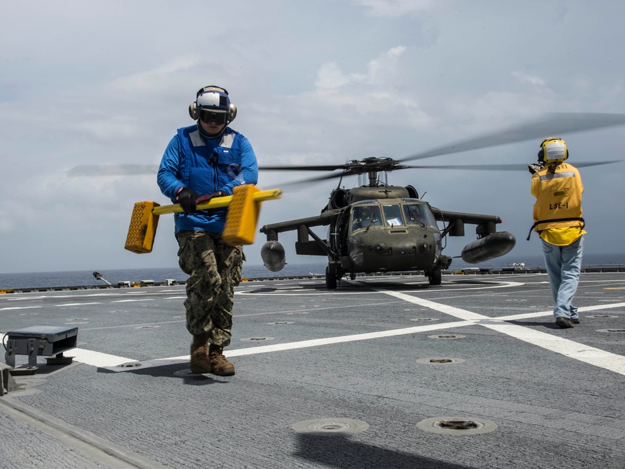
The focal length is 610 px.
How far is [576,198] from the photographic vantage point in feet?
20.6

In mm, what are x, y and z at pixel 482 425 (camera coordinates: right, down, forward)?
(723, 815, 2597)

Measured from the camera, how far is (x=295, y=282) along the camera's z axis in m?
24.1

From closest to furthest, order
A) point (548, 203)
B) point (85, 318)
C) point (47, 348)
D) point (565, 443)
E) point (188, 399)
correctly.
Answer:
point (565, 443), point (188, 399), point (47, 348), point (548, 203), point (85, 318)

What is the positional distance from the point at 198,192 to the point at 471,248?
14.2m

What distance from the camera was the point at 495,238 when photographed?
16.9 m

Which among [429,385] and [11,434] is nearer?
[11,434]

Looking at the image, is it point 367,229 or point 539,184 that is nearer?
point 539,184

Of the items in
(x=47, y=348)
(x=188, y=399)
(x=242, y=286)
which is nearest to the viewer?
(x=188, y=399)

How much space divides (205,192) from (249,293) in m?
11.0

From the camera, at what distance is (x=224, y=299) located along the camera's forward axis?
4.35 meters

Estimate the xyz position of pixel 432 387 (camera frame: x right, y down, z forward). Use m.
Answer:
(0.67, 0.85, 3.39)

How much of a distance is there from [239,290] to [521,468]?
1599 centimetres

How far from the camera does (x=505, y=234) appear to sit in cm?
1701

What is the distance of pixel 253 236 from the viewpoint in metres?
3.53

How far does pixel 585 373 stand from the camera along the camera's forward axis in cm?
361

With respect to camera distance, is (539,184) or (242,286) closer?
(539,184)

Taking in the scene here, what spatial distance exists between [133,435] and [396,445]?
1.13 meters

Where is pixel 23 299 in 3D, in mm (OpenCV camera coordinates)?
(-8325, 1865, 17645)

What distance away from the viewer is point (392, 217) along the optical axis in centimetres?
1477

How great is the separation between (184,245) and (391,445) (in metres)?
2.43

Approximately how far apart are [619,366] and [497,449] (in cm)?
186

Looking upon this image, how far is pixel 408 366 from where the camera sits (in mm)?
4068
